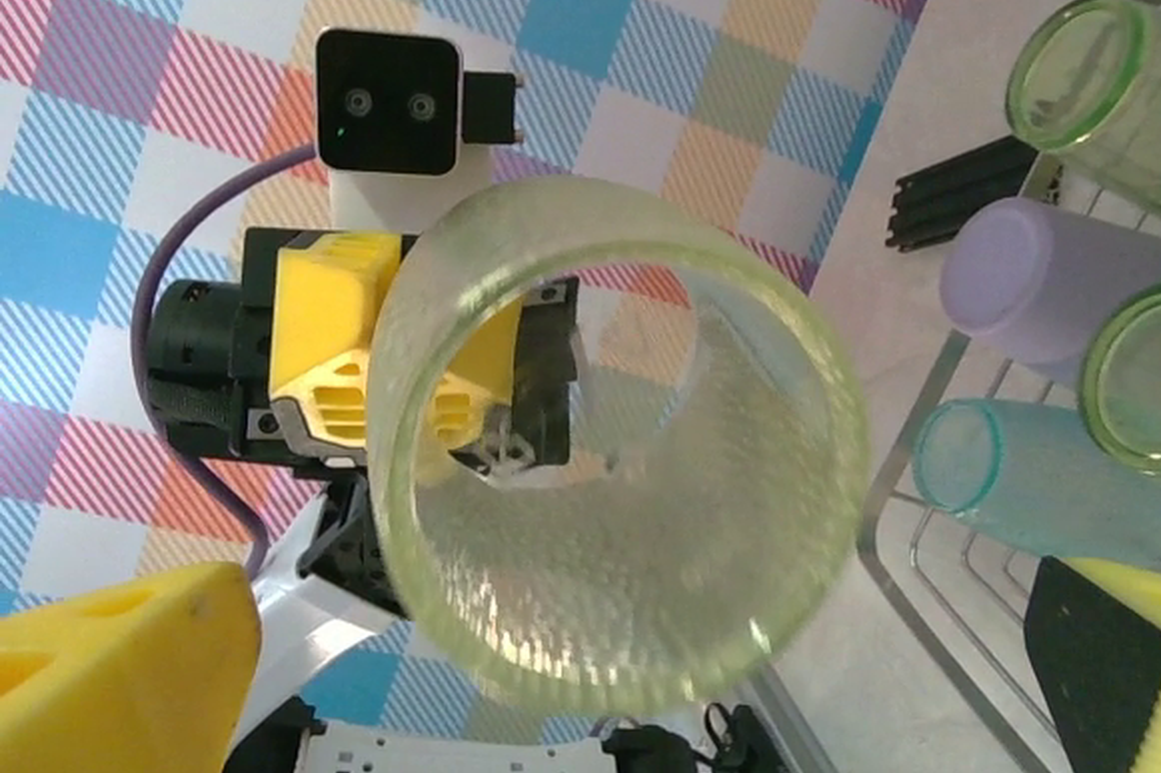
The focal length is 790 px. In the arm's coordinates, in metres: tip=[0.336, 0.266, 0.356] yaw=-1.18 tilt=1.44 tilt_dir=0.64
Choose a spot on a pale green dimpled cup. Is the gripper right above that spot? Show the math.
Pale green dimpled cup: at (1152, 100)
Going straight down, the gripper lands at: (642, 600)
Gap right in the image ≈ 0.043 m
Gap up in the image ≈ 0.213 m
Image right, in the arm's axes = (cos(yaw), sin(yaw)) = (cos(-1.18), sin(-1.18)) = (0.381, -0.925)
Image up, in the arm's axes = (-sin(yaw), cos(yaw)) = (0.925, 0.381)
Move = gap right × image right + gap up × image up = 0.043 × (0.381, -0.925) + 0.213 × (0.925, 0.381) = (0.213, 0.041) m
Target = tip + move = (0.336, 0.266) + (0.213, 0.041) = (0.549, 0.307) m
Distance to move = √(0.213² + 0.041²) = 0.217 m
Lined up (within 0.02 m)? 0.217 ≥ 0.02, so no
